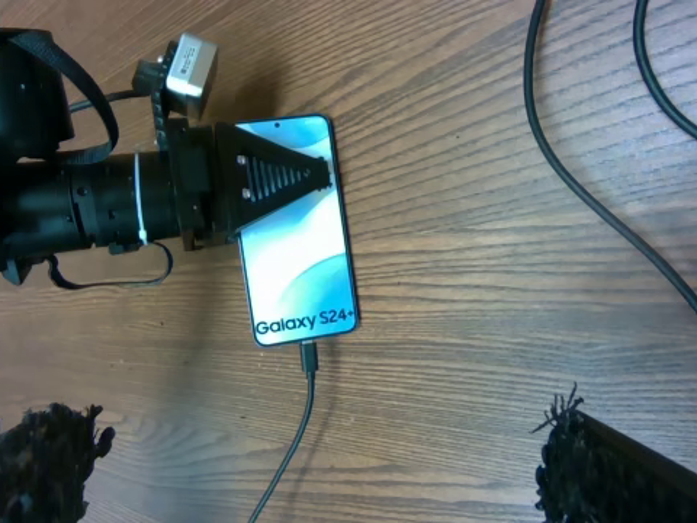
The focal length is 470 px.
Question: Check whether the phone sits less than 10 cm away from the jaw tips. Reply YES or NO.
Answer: NO

